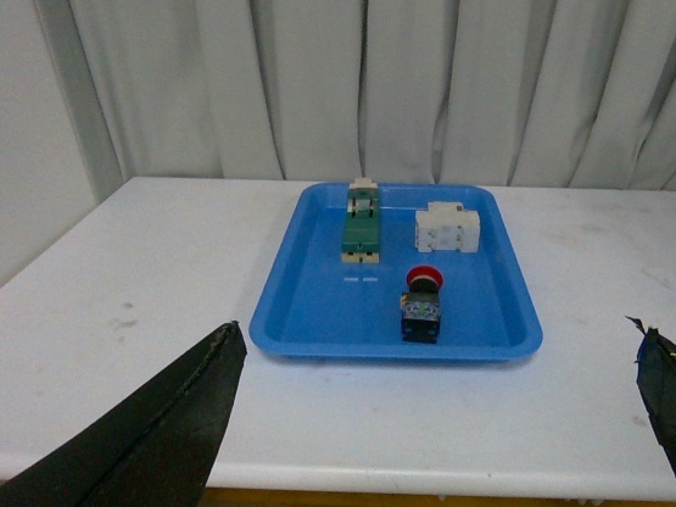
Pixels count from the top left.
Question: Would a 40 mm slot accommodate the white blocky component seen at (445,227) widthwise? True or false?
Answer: False

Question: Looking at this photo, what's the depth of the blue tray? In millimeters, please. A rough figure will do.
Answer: Approximately 506 mm

